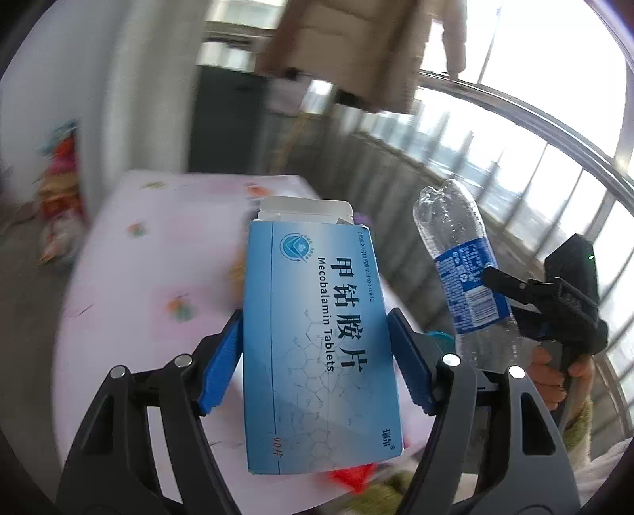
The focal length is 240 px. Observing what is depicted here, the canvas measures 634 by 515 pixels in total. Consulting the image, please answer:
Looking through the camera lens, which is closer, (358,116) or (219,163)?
(219,163)

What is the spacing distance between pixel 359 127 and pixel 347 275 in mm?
1471

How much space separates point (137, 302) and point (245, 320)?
276 millimetres

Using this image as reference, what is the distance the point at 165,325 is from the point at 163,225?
9.06 inches

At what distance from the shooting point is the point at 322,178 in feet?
5.629

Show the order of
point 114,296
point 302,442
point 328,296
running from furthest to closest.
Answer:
point 114,296
point 328,296
point 302,442

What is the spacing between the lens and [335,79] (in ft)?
2.073

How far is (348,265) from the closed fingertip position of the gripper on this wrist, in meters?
0.033

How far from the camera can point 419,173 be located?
1.010 meters

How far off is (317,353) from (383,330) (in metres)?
0.034

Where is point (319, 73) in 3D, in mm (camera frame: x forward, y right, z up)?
(627, 5, 575)

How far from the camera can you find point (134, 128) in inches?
22.28

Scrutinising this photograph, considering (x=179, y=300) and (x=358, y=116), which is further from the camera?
(x=358, y=116)

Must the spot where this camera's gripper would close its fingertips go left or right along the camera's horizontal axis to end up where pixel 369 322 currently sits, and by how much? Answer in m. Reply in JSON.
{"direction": "right", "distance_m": 0.025}

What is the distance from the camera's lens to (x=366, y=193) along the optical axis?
133.5 cm

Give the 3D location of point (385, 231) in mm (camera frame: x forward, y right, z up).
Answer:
(1233, 354, 112)

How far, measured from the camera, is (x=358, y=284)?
12.6 cm

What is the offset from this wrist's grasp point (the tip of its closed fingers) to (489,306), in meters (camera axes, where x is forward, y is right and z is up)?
(0.061, 0.171, -0.018)

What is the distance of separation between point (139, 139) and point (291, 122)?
3.727ft

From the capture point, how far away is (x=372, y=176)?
128.9cm

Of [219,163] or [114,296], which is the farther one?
[219,163]

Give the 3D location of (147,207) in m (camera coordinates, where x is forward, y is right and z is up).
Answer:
(0.430, -0.370, 0.099)

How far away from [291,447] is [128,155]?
37.04 inches

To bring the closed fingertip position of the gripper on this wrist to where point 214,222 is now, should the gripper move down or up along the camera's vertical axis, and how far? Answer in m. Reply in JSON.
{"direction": "up", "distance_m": 0.097}

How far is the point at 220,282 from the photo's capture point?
1.163 feet

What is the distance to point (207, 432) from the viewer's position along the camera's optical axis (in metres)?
0.183

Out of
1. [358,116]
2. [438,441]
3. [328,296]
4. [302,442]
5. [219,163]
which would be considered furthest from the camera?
[358,116]
